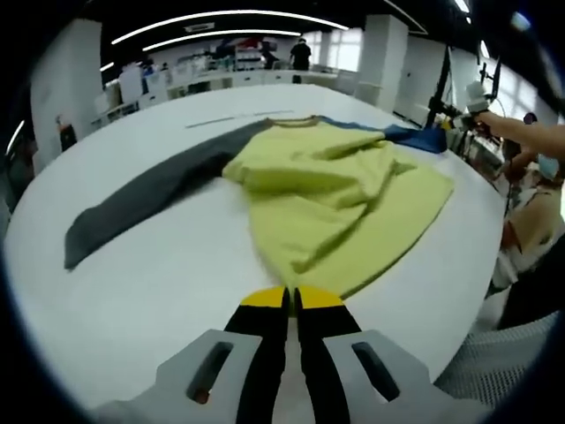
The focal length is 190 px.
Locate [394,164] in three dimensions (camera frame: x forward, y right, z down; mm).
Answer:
(260, 165, -67)

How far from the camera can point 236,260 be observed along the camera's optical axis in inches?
5.86

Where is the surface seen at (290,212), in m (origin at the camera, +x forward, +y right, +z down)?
(0.177, 0.000, 0.005)

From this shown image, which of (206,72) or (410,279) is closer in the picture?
(410,279)

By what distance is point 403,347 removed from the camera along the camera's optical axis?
94mm

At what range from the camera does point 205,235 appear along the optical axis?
0.16 metres

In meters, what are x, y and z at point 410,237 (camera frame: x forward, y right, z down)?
(0.173, 0.132, 0.033)

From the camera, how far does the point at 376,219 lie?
0.611 feet

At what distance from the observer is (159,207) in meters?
0.18

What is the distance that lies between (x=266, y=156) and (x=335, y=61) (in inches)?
228.32

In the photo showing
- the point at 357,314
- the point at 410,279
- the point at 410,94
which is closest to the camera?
the point at 357,314

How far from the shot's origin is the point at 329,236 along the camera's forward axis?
6.07 inches

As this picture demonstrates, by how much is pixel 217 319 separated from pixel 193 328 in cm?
2.1

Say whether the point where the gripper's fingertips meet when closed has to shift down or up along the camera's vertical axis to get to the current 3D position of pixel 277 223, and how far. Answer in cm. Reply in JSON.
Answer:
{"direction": "up", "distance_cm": 3.6}

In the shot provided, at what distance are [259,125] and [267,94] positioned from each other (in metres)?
0.40

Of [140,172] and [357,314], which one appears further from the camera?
[140,172]

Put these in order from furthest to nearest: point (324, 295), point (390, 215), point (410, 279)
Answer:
point (390, 215), point (410, 279), point (324, 295)

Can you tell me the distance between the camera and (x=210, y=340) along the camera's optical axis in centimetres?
5.4

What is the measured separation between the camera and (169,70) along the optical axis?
4.517 feet

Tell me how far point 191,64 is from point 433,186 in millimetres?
2486

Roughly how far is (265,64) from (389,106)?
10.113 feet

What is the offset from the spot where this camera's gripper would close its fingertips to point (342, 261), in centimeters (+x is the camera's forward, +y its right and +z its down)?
(2.0, 4.5, -0.6)

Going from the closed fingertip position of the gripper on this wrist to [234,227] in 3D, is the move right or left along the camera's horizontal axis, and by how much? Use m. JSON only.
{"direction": "left", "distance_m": 0.051}

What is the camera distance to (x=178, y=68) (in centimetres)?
142.8

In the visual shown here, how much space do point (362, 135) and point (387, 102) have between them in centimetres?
438.6

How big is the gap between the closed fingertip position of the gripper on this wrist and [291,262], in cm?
1.5
